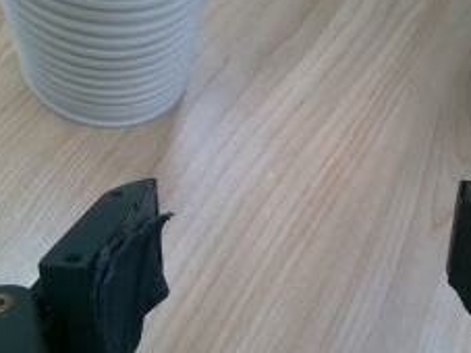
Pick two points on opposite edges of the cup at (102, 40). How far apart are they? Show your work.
Real span ≈ 6.5 cm
Edge pixels: (13, 40), (196, 40)
Span in the image = 196 - 13 = 183 px
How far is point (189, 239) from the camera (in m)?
0.18
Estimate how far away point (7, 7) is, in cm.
14.9
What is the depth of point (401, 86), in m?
0.24
